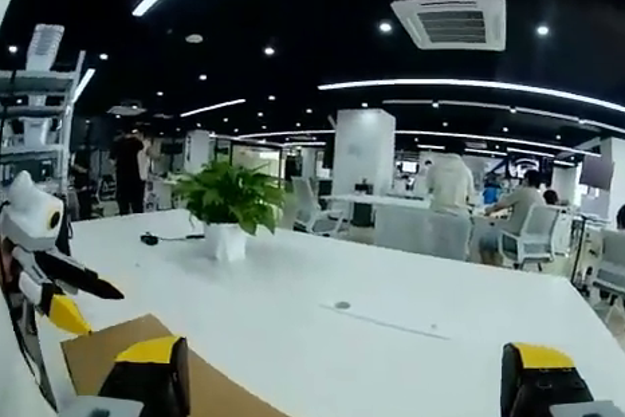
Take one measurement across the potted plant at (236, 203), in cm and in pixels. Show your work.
Real span ≈ 27.2 cm
Endpoints: (202, 223), (277, 180)
Apparent span = sqrt((277 - 202)^2 + (223 - 180)^2) = 86 px
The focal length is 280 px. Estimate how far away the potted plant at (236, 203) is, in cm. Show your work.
Depth = focal length * real span / apparent span = 280 * 27.2 / 86 = 88.6 cm
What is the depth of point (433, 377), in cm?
37.9
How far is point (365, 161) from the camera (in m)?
5.49
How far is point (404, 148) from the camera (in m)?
5.70
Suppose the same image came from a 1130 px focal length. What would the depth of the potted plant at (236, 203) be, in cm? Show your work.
Depth = focal length * real span / apparent span = 1130 * 27.2 / 86 = 357.4 cm
